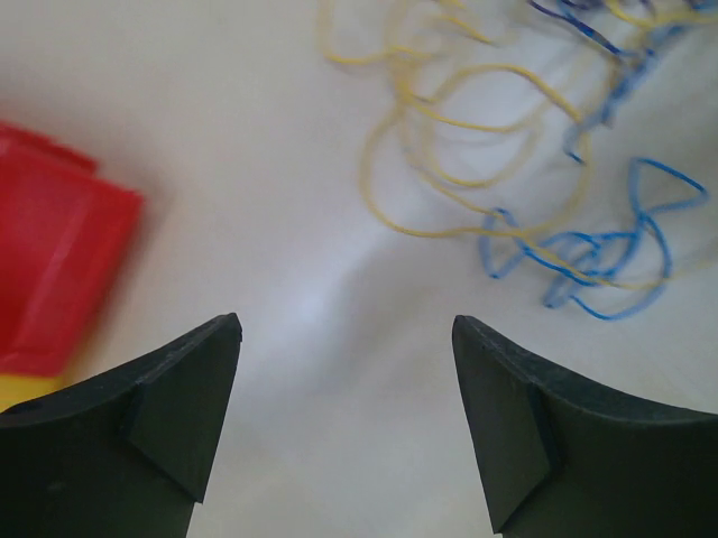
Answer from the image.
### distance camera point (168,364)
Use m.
Roughly 0.098 meters

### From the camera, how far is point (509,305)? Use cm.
Roughly 25.3 centimeters

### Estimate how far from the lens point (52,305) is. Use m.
Roughly 0.253 meters

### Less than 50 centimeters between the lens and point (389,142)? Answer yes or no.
Yes

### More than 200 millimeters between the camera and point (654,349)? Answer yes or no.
Yes

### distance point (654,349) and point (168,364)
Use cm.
Roughly 25.2 centimeters

